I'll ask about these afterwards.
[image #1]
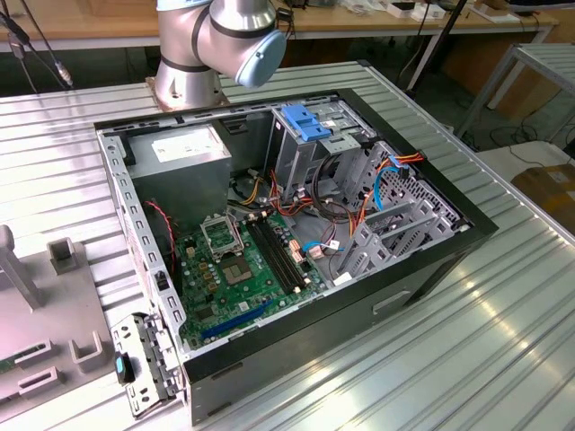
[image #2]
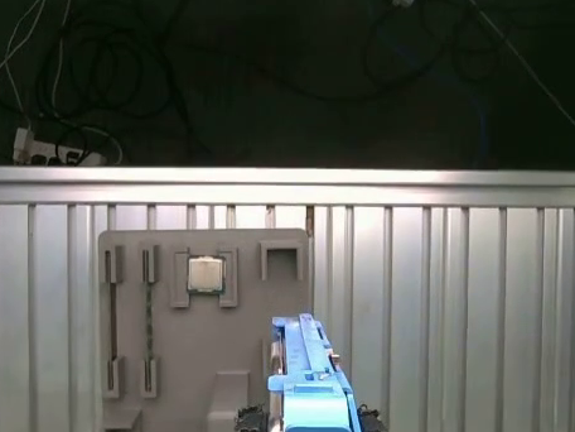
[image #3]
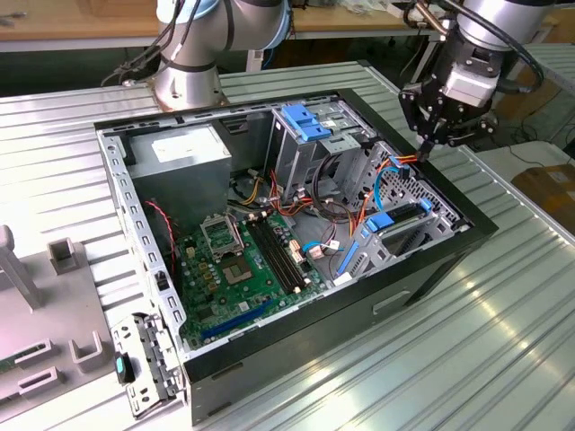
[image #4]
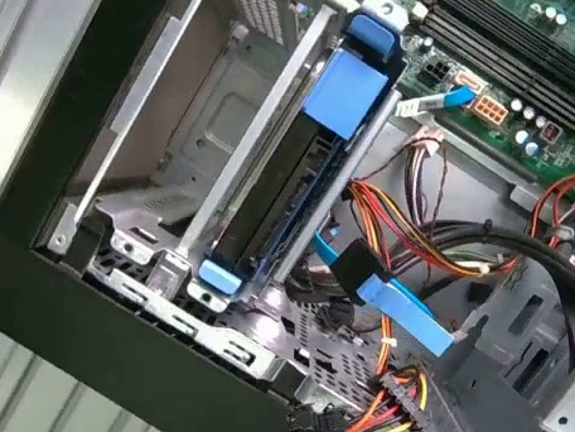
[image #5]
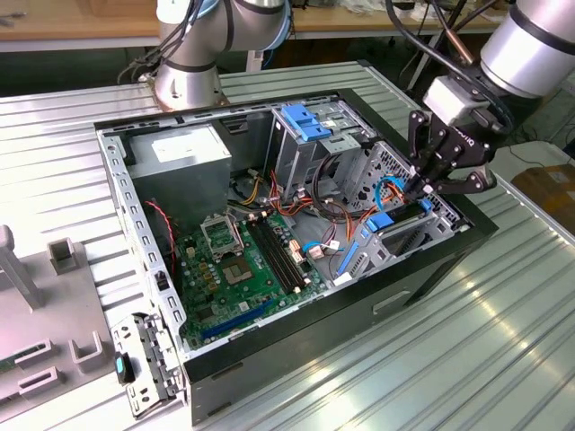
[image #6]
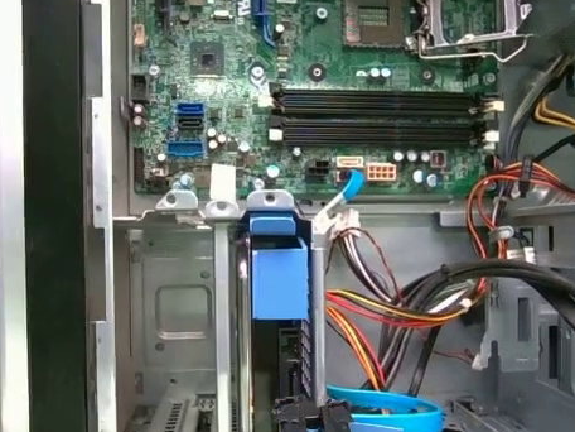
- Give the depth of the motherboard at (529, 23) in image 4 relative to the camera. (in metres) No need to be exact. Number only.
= 0.3
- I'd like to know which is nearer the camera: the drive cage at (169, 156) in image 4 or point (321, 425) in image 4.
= point (321, 425) in image 4
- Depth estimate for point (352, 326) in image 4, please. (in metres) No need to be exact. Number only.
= 0.3
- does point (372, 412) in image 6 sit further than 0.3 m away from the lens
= no
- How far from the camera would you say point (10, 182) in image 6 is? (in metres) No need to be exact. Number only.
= 0.3
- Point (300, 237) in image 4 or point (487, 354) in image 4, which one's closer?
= point (300, 237) in image 4
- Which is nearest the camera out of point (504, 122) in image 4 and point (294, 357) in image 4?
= point (294, 357) in image 4
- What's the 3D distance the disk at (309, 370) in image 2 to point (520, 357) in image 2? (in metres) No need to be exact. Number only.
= 0.4
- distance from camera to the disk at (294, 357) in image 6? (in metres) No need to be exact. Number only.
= 0.2
